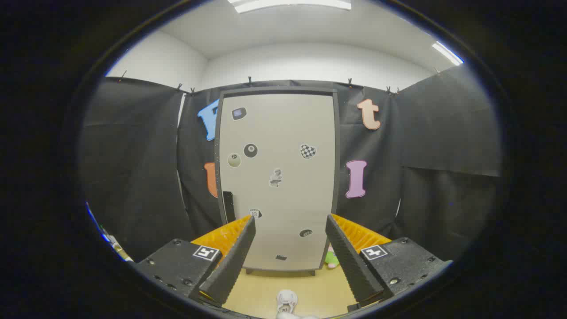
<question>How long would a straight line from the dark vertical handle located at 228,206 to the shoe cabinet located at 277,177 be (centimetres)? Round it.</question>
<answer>18 cm.</answer>
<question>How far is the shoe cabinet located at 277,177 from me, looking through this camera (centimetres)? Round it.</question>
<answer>41 cm.</answer>
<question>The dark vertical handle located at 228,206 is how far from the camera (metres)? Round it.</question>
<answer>0.40 m.</answer>
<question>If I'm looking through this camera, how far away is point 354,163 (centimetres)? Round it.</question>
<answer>105 cm.</answer>
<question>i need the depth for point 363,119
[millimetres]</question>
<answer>1015 mm.</answer>
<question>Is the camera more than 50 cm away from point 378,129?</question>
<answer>Yes.</answer>
